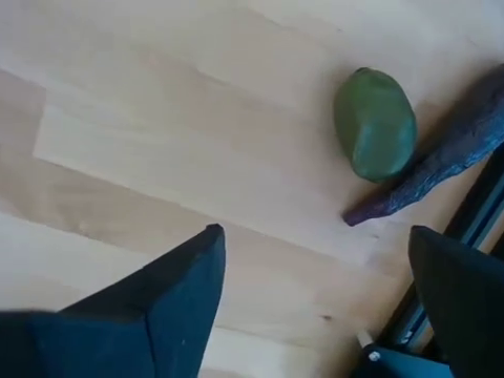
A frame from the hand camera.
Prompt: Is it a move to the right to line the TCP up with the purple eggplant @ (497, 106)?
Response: yes

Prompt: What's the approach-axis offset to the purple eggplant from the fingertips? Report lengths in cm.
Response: 13.2 centimetres

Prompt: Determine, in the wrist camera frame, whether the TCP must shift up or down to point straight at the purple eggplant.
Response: up

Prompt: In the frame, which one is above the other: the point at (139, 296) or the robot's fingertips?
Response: the robot's fingertips

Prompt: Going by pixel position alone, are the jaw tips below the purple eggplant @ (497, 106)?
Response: yes

